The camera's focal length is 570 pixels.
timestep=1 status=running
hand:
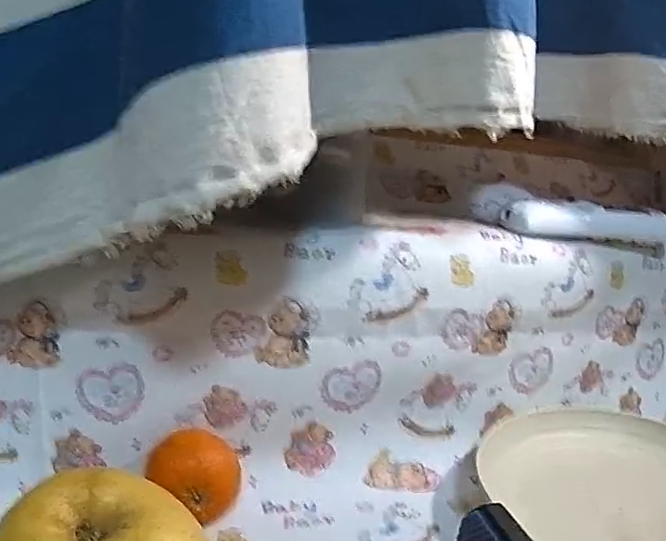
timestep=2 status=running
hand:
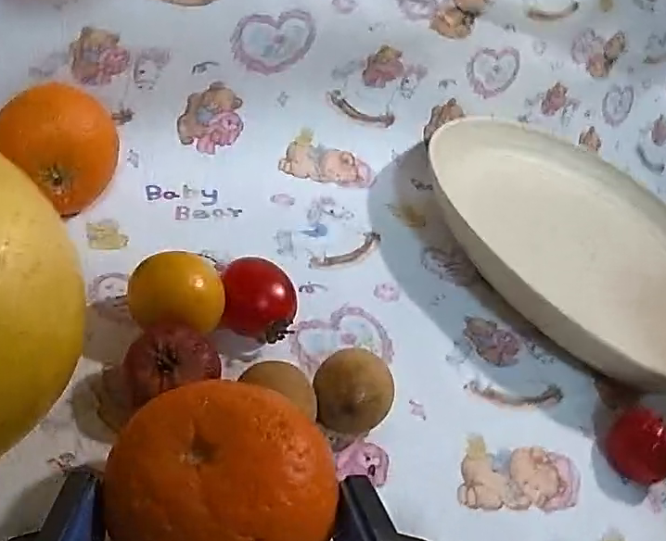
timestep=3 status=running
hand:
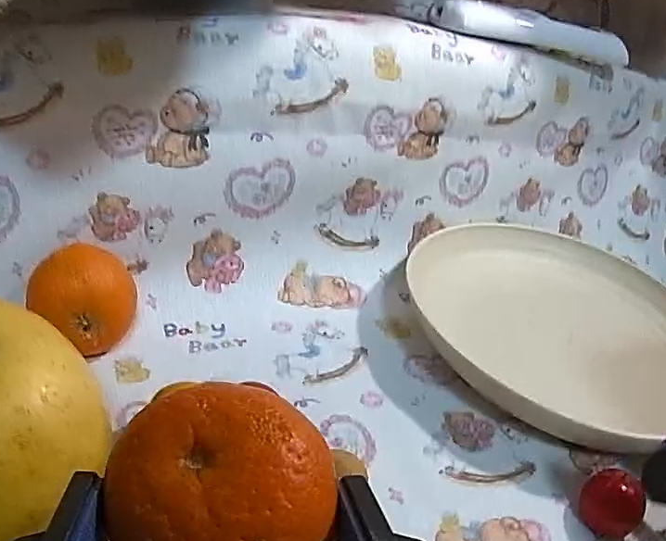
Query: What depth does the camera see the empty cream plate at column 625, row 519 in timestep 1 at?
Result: About 27.8 cm.
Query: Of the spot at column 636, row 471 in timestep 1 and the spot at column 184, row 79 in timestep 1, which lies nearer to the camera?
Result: The spot at column 184, row 79 in timestep 1, by the look of it.
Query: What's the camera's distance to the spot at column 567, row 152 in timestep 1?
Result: Depth: 50.8 cm.
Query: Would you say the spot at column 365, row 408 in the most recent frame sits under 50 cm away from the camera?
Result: Yes
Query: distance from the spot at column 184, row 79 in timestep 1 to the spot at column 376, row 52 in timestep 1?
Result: ~12.0 cm
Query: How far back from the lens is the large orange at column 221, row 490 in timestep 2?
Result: The large orange at column 221, row 490 in timestep 2 sits about 9.6 cm away.
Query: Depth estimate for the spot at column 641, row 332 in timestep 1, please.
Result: Estimated at 39.5 cm.
